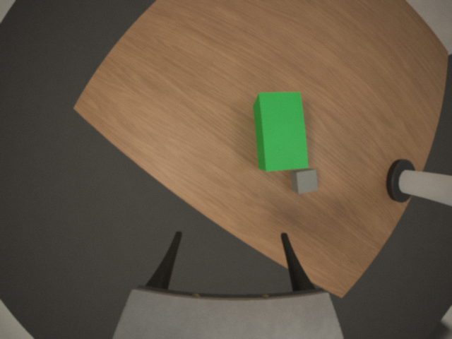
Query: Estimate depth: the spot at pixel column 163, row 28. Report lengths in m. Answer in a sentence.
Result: Measured from the camera, the spot at pixel column 163, row 28 is 0.307 metres away.
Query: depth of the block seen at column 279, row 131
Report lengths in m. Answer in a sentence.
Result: Seen from the camera, the block seen at column 279, row 131 lies at a depth of 0.248 metres.
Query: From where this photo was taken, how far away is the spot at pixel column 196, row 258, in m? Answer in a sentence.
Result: Along the camera's viewing axis, the spot at pixel column 196, row 258 is 1.180 metres out.
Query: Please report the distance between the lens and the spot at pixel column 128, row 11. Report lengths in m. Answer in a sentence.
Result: The camera is separated from the spot at pixel column 128, row 11 by 1.087 metres.
